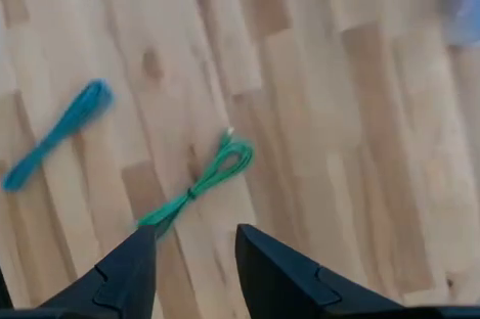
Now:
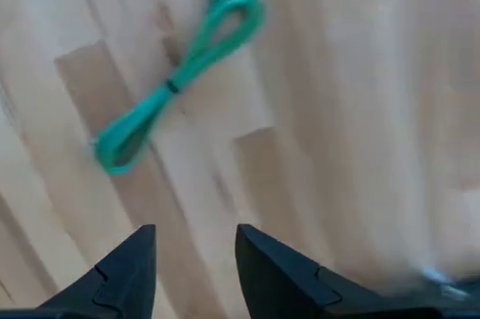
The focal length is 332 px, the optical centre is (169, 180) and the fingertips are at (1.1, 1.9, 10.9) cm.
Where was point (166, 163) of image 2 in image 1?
[182, 245]
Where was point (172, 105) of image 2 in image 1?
[190, 207]
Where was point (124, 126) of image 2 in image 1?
[157, 215]
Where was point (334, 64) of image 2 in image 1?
[301, 191]
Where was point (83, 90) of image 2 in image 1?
[134, 190]
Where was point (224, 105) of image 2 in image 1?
[225, 211]
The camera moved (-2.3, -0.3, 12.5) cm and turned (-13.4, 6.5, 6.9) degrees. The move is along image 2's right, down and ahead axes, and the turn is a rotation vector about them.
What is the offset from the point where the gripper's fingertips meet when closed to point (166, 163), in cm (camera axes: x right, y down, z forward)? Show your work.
In image 1: (182, 245)
Lens distortion: small
With the camera's turn undone = (182, 245) rotated by (13.4, -6.5, -6.9) degrees = (147, 167)
Parallax in x = 147 - 166 = -19 px
Pixels from centre = 147 - 169 = -22 px
Depth = (focal length × move right - pixels from centre × move ahead) / parallax = (332 × (-2.3) - (-22) × 12.5) / (-19) = (-763.6 - (-275)) / (-19) = -488.6 / (-19) = 25.7 cm
Right of the camera = (x - centre x) × depth / focal length = (166 - 169) × 25.7 / 332 = -0.2 cm
Down from the camera = (y - centre y) × depth / focal length = (163 - 180) × 25.7 / 332 = -1.3 cm
Offset = (right, down, depth) - fingertips = (-0.2, -1.3, 25.7) - (1.1, 1.9, 10.9) = (-1.3, -3.2, 14.8) cm
Between the fingers? no
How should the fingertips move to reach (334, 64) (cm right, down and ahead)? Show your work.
In image 1: (301, 191)
Lens distortion: small
With the camera's turn undone = (301, 191) rotated by (13.4, -6.5, -6.9) degrees = (257, 100)
Parallax in x = 257 - 334 = -77 px
Pixels from centre = 257 - 169 = 88 px
Depth = (focal length × move right - pixels from centre × move ahead) / parallax = (332 × (-2.3) - 88 × 12.5) / (-77) = (-763.6 - 1100) / (-77) = -1863.6 / (-77) = 24.2 cm
Right of the camera = (x - centre x) × depth / focal length = (334 - 169) × 24.2 / 332 = 12.0 cm
Down from the camera = (y - centre y) × depth / focal length = (64 - 180) × 24.2 / 332 = -8.5 cm
Offset = (right, down, depth) - fingertips = (12.0, -8.5, 24.2) - (1.1, 1.9, 10.9) = (10.9, -10.4, 13.3) cm
Between the fingers? no
